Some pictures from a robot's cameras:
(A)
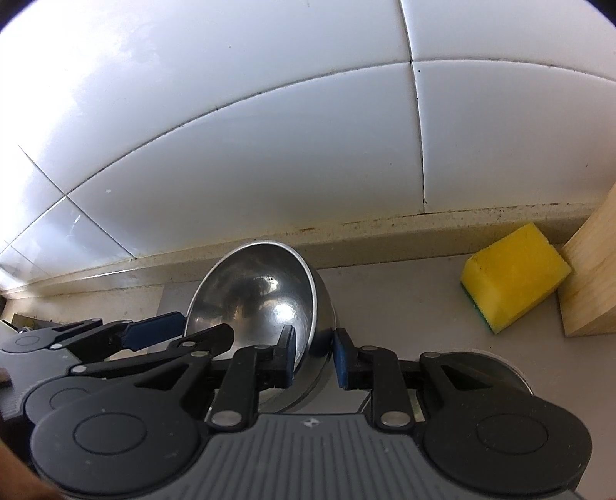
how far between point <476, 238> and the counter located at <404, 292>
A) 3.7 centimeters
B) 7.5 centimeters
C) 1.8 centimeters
B) 7.5 centimeters
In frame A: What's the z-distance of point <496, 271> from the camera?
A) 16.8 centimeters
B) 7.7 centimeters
A) 16.8 centimeters
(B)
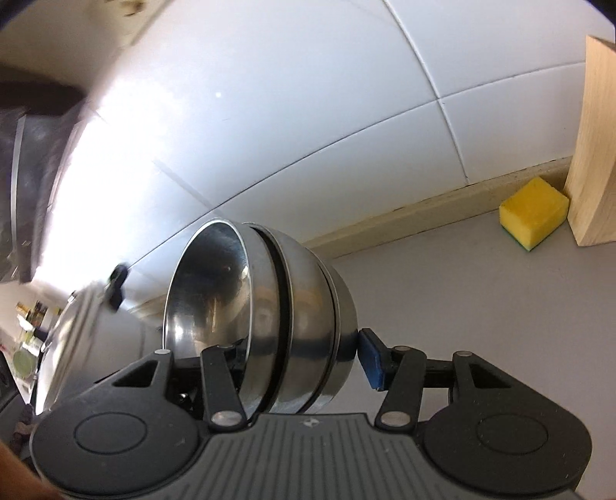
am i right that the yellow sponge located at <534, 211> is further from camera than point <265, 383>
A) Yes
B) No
A) Yes
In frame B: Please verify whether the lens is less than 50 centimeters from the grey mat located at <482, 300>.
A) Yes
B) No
A) Yes
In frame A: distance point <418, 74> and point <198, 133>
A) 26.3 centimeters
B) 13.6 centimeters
B) 13.6 centimeters
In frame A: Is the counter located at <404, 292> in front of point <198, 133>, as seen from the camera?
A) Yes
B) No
B) No
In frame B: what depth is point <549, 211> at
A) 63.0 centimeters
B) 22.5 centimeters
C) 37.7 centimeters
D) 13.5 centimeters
B) 22.5 centimeters
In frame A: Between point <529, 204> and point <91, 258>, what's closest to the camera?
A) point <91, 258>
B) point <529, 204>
B) point <529, 204>
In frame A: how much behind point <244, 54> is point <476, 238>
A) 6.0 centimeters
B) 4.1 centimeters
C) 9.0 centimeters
C) 9.0 centimeters
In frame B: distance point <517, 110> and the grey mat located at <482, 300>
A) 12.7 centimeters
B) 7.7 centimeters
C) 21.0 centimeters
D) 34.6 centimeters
C) 21.0 centimeters
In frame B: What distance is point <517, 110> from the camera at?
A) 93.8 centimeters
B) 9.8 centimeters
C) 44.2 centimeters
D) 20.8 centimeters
D) 20.8 centimeters
